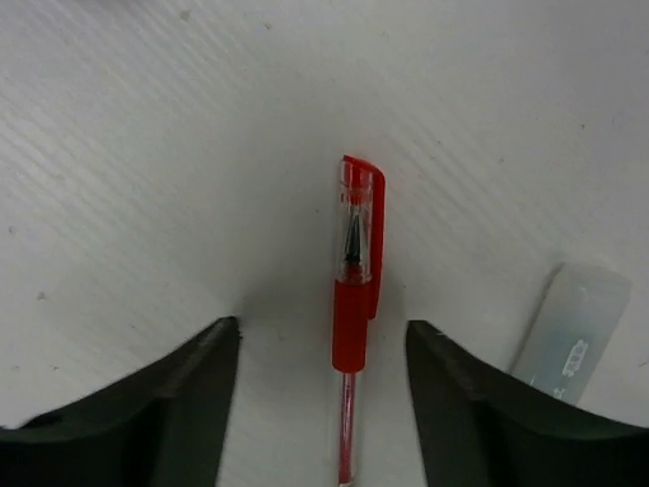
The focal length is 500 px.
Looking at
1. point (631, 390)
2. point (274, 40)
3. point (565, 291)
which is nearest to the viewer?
point (274, 40)

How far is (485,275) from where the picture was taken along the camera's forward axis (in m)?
0.153

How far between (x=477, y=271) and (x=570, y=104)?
0.053m

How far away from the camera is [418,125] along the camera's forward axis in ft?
0.445

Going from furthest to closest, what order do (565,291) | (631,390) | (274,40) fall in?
(631,390), (565,291), (274,40)

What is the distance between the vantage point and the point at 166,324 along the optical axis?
5.87 inches

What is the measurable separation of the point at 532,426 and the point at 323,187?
0.286 ft

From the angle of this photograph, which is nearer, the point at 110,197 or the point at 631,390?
the point at 110,197

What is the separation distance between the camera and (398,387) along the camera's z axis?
165 mm

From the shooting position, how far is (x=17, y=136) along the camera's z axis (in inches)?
5.00

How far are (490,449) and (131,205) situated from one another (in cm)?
10.7

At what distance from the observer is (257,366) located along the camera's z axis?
0.157m

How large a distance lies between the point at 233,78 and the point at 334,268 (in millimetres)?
59

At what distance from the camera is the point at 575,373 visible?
0.156m

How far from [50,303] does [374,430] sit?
0.111 m

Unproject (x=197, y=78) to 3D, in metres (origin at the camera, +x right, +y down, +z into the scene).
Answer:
(-0.032, -0.041, 0.126)

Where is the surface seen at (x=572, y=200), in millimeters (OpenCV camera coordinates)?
(73, -13, 147)

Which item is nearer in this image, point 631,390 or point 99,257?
point 99,257

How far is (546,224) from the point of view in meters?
0.149

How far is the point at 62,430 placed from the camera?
0.067 meters

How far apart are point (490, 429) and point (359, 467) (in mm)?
116

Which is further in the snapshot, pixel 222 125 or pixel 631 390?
pixel 631 390

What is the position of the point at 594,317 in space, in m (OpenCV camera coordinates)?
(0.083, 0.023, 0.153)
